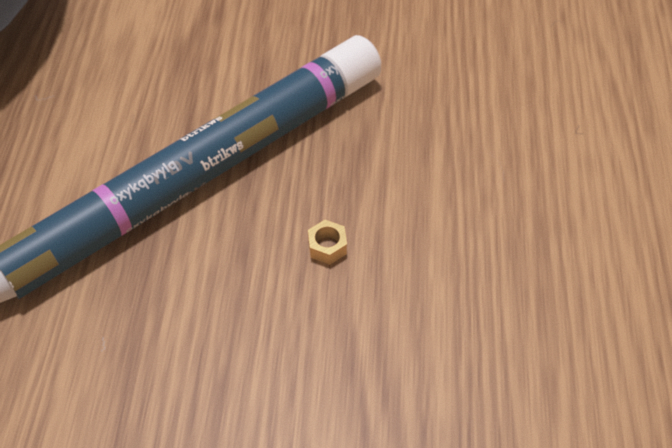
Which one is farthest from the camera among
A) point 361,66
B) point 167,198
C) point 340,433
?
point 361,66

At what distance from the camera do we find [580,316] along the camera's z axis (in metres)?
0.220

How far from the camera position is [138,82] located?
0.266 meters

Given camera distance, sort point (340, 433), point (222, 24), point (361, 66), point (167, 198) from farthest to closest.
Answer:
point (222, 24)
point (361, 66)
point (167, 198)
point (340, 433)

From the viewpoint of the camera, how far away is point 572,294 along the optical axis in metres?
0.223

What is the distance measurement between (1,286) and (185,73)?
0.295ft

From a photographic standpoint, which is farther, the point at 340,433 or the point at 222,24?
the point at 222,24

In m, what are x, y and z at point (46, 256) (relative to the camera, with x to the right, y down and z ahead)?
(-0.072, 0.008, 0.216)

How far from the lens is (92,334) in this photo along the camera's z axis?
0.711ft

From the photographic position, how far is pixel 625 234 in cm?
23.4

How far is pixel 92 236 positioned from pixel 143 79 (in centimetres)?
6.6

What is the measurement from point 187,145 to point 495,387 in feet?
0.332

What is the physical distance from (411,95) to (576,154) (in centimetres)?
5.1

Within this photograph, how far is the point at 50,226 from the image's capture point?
218mm

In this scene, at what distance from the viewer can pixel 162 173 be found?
0.751ft

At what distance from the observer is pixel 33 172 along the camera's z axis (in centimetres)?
24.6

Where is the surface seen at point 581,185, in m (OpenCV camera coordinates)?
(0.068, -0.011, 0.243)

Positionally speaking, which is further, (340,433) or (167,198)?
(167,198)

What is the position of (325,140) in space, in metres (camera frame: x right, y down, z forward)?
(-0.003, -0.024, 0.253)

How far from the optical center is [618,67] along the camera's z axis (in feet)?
0.886

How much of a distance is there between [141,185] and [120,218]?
1.0 centimetres
